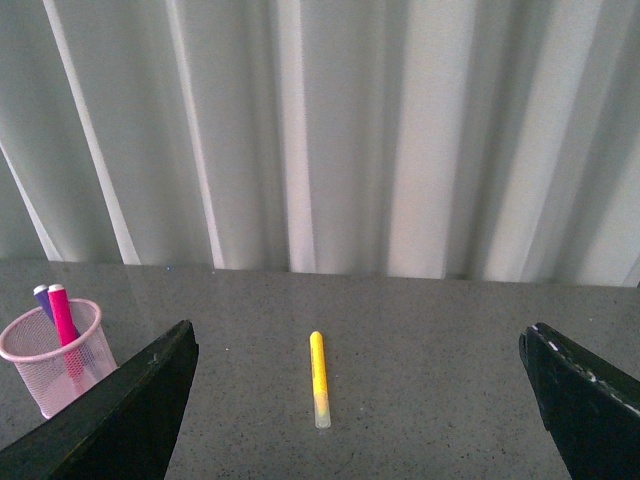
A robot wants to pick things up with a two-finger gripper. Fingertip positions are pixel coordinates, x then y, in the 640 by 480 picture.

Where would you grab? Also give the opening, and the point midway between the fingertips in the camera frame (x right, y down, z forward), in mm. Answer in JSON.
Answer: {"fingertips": [[303, 375], [334, 373]], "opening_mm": 35, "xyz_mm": [-1, 149, 458]}

